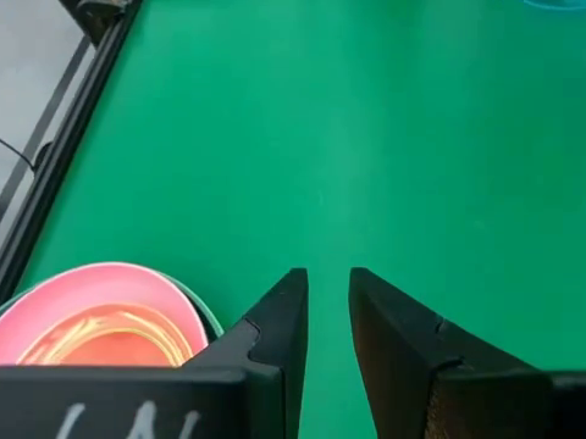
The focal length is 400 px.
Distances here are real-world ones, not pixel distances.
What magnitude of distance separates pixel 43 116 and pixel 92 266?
6.914 feet

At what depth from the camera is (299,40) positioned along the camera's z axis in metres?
0.496

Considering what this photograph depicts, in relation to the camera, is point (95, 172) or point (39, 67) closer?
point (95, 172)

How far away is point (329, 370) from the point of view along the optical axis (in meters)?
0.298

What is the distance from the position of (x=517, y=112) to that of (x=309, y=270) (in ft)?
0.843

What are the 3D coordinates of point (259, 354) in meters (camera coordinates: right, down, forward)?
(-0.005, 0.021, 0.062)

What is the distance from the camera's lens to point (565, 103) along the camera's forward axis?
38.2 centimetres

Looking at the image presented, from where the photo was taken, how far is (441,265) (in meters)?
0.324

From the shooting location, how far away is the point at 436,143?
38.5cm

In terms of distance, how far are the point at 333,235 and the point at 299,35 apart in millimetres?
289

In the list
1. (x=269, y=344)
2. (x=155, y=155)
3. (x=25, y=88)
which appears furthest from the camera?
(x=25, y=88)

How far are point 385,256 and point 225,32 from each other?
0.384 meters

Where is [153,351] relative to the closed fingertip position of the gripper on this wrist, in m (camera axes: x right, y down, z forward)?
(-0.115, 0.080, 0.186)

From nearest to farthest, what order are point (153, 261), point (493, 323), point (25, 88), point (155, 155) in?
point (493, 323) < point (153, 261) < point (155, 155) < point (25, 88)

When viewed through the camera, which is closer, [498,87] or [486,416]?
[486,416]

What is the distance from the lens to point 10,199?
1.775 meters

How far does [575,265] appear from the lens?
0.305 meters

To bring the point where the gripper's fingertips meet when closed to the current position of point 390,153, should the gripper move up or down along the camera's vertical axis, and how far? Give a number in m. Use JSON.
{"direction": "up", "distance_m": 0.086}

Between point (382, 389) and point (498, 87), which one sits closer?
point (382, 389)

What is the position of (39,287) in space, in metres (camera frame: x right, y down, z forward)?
(-0.206, 0.055, 0.318)

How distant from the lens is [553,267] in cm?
30.7

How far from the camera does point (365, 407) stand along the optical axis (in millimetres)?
280

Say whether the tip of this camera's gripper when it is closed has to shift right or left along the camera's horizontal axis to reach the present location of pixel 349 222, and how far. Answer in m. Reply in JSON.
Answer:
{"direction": "right", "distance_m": 0.041}

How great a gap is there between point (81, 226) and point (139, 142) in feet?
0.381

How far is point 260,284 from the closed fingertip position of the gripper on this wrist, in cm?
24.1

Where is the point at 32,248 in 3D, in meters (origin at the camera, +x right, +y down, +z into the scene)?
(-0.273, 0.030, 0.410)

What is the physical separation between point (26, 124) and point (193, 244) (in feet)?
6.983
